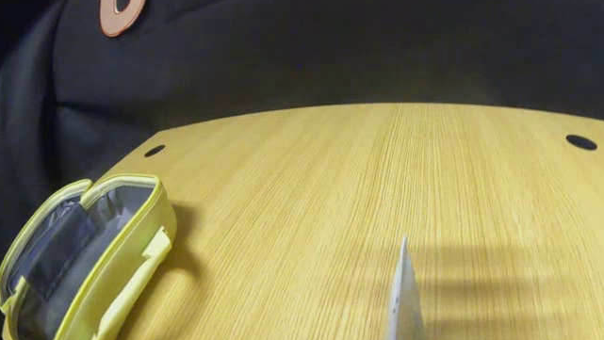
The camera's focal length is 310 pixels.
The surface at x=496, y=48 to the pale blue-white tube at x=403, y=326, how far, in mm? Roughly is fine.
509
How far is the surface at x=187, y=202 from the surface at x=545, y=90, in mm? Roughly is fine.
625
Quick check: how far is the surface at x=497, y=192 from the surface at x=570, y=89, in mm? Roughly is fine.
357
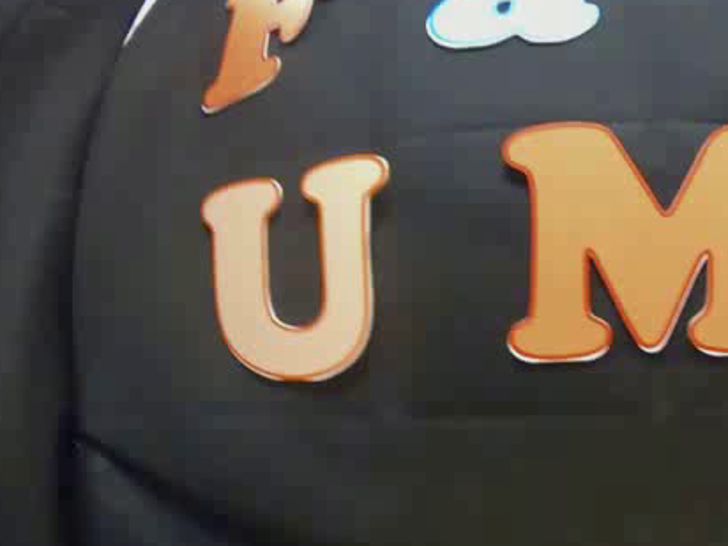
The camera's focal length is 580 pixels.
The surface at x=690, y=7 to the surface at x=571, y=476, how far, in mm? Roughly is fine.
686
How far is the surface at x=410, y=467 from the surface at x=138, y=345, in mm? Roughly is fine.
479
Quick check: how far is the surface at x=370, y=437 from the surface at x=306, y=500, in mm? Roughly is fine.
148
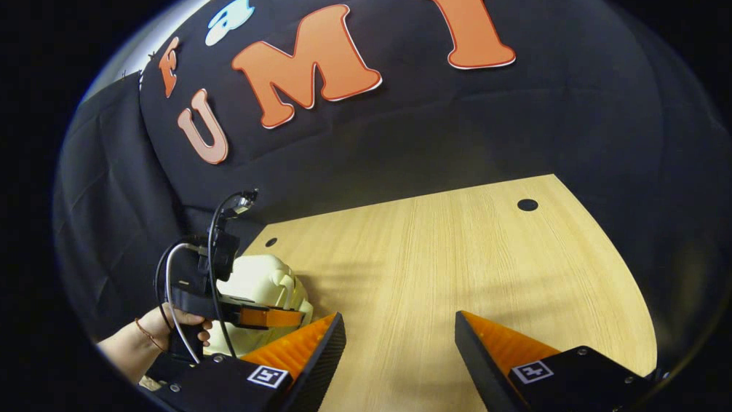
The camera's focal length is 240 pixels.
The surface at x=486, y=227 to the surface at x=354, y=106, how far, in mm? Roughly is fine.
452
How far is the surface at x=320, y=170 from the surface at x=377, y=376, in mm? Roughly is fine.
614
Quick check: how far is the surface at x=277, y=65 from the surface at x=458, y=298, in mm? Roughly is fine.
728
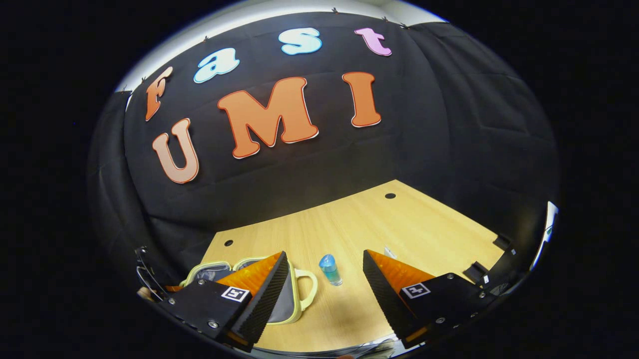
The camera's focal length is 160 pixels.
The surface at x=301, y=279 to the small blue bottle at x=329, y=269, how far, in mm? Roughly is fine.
155
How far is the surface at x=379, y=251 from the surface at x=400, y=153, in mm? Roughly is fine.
601
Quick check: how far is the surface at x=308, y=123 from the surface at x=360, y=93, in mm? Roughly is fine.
290
